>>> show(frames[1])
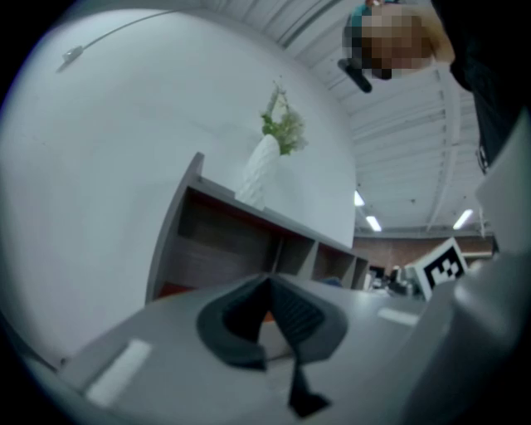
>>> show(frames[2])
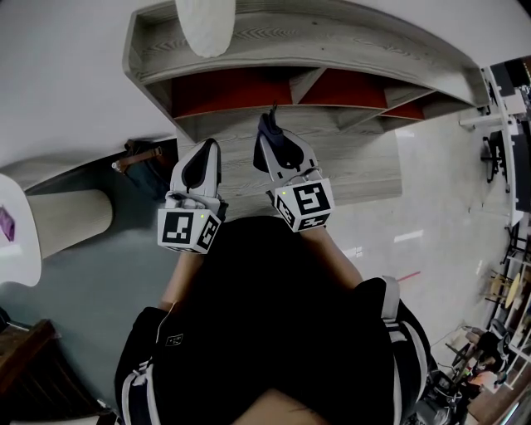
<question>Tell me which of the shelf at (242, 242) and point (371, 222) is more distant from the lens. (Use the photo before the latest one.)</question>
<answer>Point (371, 222)</answer>
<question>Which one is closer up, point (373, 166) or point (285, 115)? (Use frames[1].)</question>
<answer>Point (285, 115)</answer>
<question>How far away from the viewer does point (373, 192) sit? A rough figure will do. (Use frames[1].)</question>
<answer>236 centimetres</answer>
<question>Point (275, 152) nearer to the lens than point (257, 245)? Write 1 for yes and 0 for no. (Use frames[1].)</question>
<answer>1</answer>
